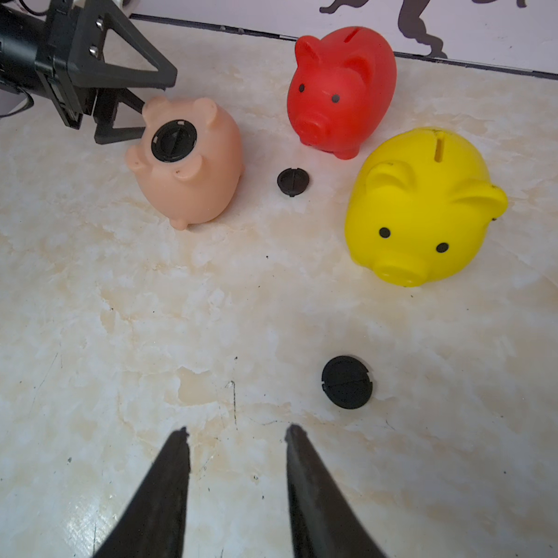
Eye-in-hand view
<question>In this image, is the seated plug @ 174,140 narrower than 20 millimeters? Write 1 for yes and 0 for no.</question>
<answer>0</answer>
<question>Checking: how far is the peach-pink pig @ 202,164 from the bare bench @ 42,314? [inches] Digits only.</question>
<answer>9.0</answer>
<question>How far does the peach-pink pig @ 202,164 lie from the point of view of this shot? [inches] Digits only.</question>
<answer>10.7</answer>
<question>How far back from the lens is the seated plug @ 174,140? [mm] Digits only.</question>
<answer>287</answer>
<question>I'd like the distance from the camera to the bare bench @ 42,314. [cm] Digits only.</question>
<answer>33.4</answer>
